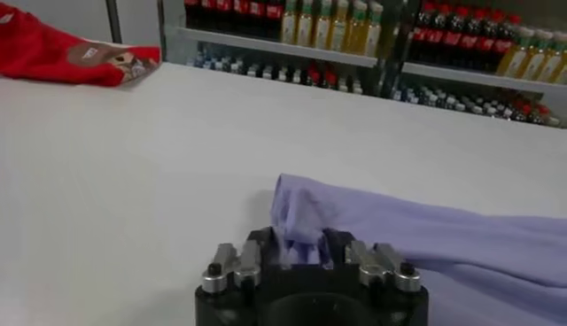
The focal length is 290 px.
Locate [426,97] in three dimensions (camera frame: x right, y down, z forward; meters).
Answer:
(0.668, -0.325, 1.357)

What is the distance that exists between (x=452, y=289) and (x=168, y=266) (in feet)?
0.704

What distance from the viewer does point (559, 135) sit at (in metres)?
0.527

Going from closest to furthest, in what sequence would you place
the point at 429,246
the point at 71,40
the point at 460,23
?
the point at 429,246
the point at 71,40
the point at 460,23

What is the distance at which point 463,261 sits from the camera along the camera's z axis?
23.4 centimetres

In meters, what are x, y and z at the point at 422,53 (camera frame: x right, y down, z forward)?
(0.604, -0.496, 1.264)

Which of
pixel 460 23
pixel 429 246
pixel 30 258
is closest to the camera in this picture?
pixel 30 258

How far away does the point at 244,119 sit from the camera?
42.5 centimetres

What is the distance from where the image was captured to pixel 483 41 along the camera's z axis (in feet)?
3.961

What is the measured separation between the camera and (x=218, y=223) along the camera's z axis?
25.2cm

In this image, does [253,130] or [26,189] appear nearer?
[26,189]

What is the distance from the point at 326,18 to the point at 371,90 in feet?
1.203

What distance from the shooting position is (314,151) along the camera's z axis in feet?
1.225

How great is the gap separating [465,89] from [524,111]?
286 millimetres

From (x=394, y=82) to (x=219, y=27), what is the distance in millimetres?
788

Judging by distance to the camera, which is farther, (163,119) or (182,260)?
(163,119)

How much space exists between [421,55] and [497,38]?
0.299 m

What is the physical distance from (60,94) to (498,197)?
1.933 feet

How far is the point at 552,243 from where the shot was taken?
0.870 ft

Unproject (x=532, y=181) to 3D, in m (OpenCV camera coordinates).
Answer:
(0.325, 0.018, 0.377)

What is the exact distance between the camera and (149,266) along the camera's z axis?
0.688 feet

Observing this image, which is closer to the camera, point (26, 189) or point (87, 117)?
point (26, 189)

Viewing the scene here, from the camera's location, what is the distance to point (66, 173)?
28.1 centimetres
